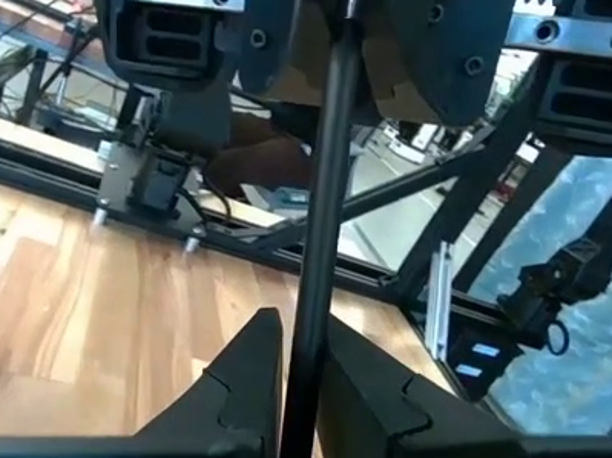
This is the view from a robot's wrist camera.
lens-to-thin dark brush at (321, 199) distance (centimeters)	9.2
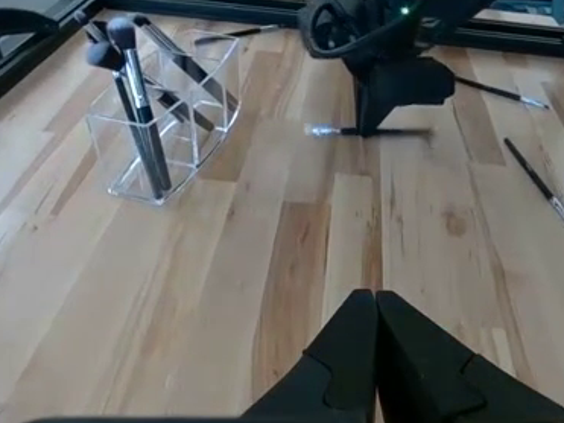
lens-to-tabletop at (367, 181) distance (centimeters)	46.4
